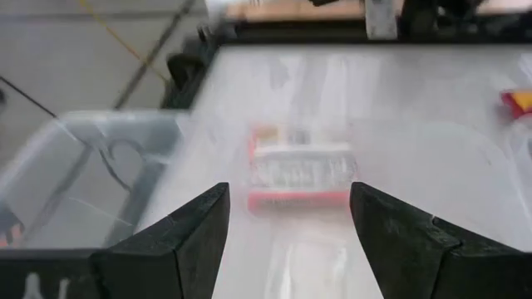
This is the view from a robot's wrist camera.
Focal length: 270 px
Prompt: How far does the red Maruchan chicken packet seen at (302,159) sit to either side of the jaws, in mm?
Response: 33 mm to the right

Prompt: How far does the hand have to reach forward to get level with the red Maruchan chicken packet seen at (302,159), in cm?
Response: 22.9 cm

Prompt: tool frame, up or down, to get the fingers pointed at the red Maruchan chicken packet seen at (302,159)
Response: down

